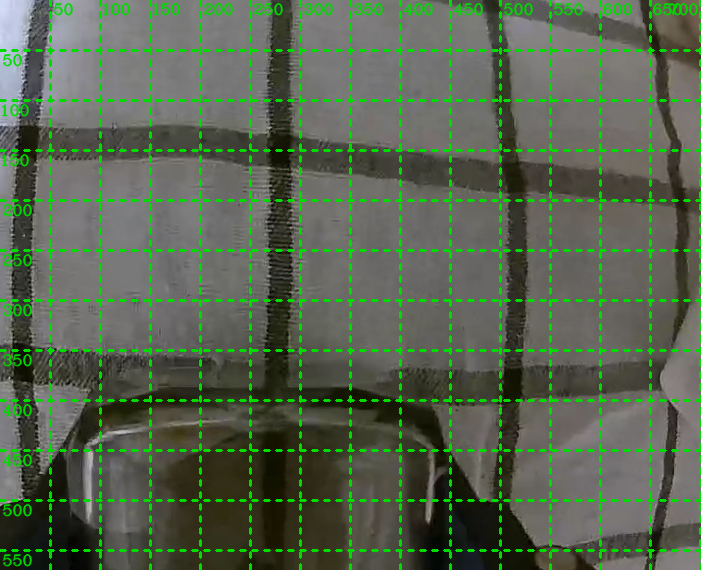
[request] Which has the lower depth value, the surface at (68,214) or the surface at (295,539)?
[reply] The surface at (295,539).
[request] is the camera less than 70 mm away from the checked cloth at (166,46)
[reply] No.
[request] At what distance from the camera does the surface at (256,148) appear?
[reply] 126 mm.
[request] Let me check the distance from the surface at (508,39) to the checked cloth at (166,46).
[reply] 89 mm.
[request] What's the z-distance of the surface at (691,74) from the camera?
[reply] 156 mm.
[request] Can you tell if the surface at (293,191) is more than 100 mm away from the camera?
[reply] Yes.
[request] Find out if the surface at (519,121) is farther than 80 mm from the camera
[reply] Yes.
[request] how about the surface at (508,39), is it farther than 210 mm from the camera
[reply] No.
